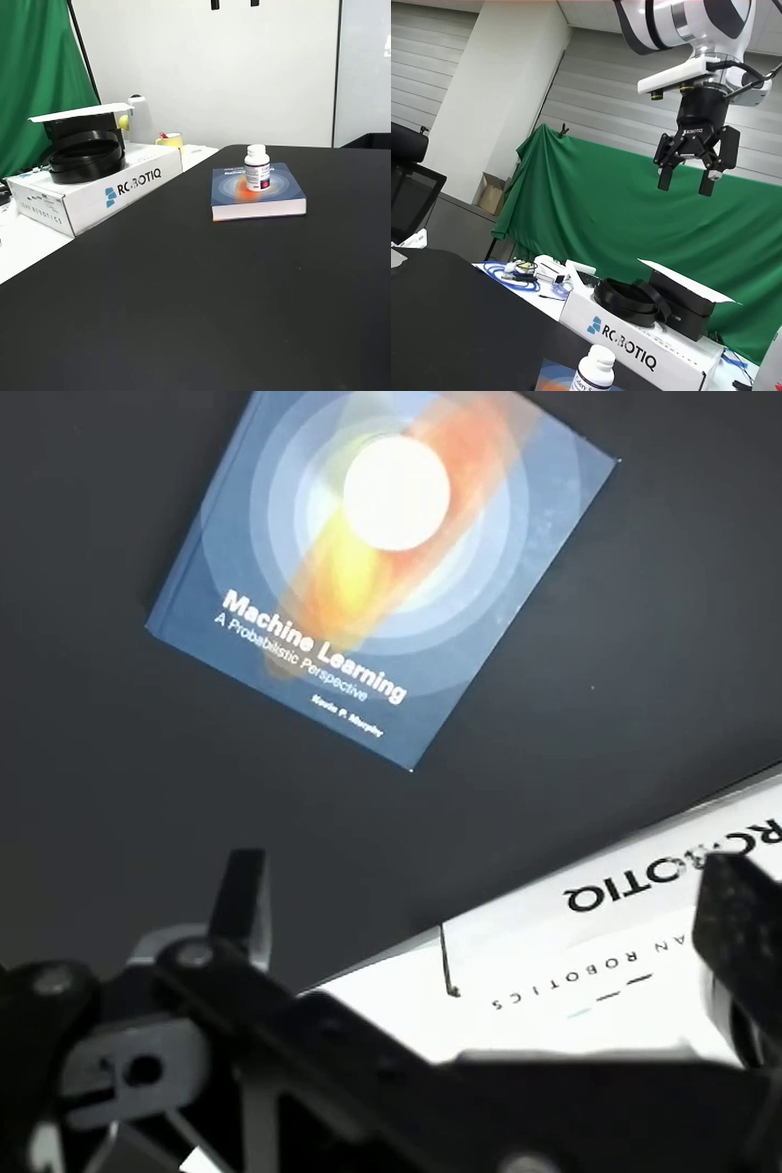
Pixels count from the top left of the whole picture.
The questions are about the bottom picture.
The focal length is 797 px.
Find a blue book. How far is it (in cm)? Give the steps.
Location: (390, 614)
Edge pixels: (225, 456), (517, 611)
Apparent span = sqrt((517 - 225)**2 + (611 - 456)**2) = 331 px
True span ~ 20.6 cm
Depth = focal length * true span / apparent span = 797 * 20.6 / 331 = 49.6 cm
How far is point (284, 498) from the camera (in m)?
0.488
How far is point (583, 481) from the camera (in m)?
0.482
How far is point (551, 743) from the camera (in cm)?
60.6
